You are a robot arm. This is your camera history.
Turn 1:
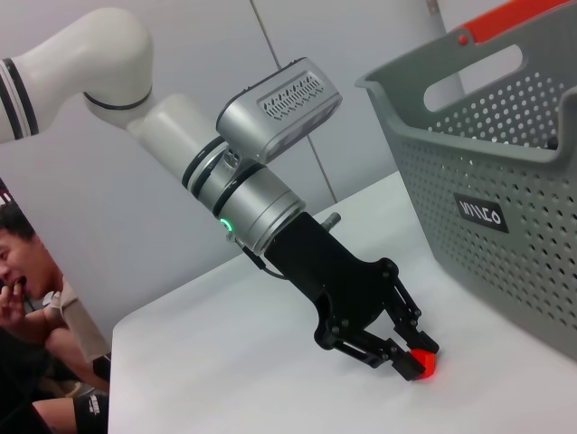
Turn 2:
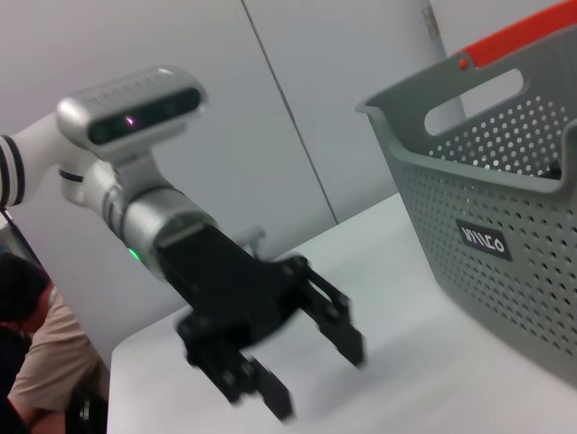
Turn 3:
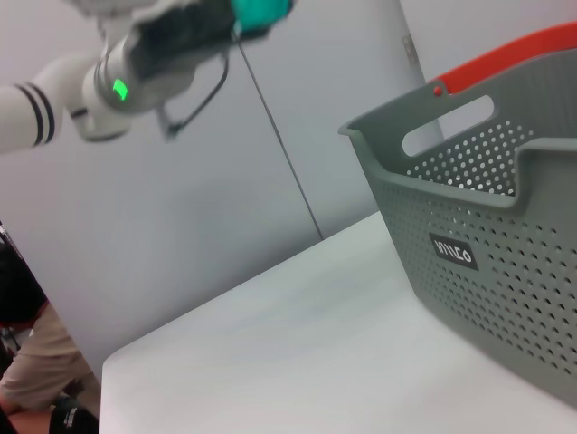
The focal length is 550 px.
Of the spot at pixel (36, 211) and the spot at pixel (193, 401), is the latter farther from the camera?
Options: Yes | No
No

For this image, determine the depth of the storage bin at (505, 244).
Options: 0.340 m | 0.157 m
0.340 m

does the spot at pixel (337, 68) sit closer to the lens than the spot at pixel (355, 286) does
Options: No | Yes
No

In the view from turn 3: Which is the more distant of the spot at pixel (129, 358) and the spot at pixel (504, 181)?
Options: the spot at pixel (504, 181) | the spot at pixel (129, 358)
the spot at pixel (129, 358)

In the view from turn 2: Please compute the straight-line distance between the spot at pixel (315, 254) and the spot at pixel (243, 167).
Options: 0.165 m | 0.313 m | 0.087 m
0.165 m

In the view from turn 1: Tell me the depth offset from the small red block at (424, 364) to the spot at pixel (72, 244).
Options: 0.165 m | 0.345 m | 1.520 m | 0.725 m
0.345 m

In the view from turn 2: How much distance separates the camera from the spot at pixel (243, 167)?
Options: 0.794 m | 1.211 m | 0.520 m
0.794 m

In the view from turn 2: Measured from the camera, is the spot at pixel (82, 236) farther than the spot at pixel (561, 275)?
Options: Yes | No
Yes

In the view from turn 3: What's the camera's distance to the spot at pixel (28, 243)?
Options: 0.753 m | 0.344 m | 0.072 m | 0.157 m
0.753 m

